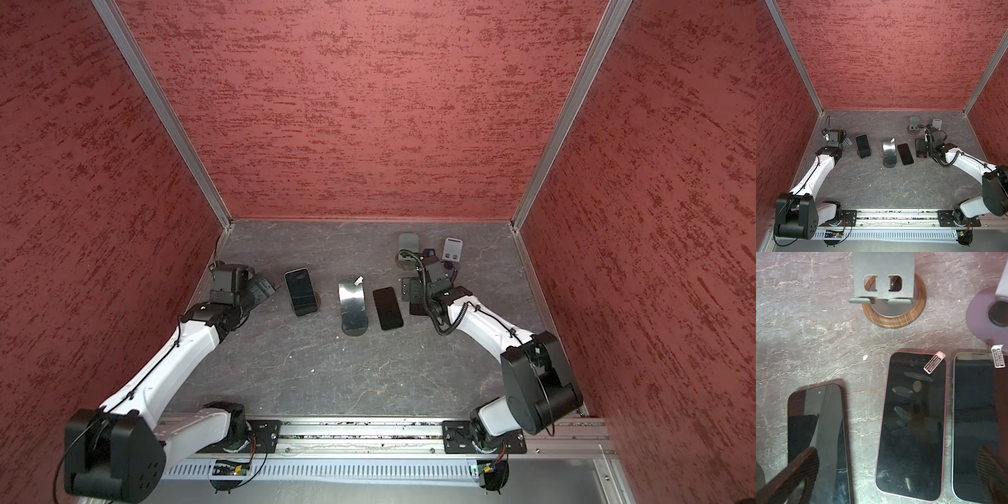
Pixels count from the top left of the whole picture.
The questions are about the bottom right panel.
Question: Is the pink-edged phone at (912, 423) more than 0.17 meters in width? (Y/N)
Answer: N

Question: Camera-to-blue-edged phone at (984, 423) range (m)? Digits only.
Answer: 0.179

